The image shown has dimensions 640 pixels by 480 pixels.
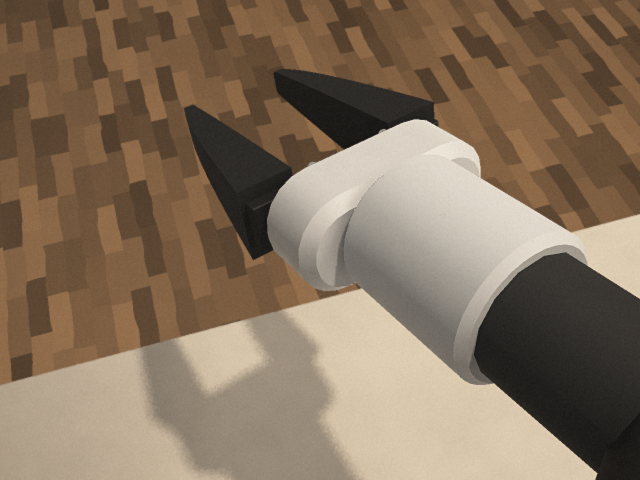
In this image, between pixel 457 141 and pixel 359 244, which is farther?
pixel 457 141

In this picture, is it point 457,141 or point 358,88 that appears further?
point 358,88

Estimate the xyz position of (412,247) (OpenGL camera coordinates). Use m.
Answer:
(0.029, -0.002, -0.229)

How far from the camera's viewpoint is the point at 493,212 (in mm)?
224

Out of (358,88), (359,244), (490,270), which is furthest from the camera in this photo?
(358,88)

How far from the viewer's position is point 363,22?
1761 mm

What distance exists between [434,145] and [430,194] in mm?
41

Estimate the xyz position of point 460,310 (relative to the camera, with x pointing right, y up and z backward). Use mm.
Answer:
(41, -21, -212)

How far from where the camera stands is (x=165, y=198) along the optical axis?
1432 mm

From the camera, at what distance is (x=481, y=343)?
215 mm

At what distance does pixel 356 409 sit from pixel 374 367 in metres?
0.03

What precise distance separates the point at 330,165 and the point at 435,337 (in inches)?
3.15

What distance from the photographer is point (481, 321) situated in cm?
21.3

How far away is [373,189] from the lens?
248 mm

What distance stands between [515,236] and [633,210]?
1.31 m

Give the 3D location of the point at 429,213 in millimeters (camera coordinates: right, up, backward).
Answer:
(35, 8, -231)

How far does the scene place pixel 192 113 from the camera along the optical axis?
1.130ft

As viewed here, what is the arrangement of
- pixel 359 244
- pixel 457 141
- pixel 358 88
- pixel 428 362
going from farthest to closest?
pixel 428 362 > pixel 358 88 > pixel 457 141 > pixel 359 244

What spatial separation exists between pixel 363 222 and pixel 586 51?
1.62 meters

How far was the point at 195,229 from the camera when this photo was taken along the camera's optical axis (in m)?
1.39

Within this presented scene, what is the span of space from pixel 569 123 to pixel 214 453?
132.3 centimetres

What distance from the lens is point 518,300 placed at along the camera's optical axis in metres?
0.21

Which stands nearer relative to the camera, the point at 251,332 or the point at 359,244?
the point at 359,244
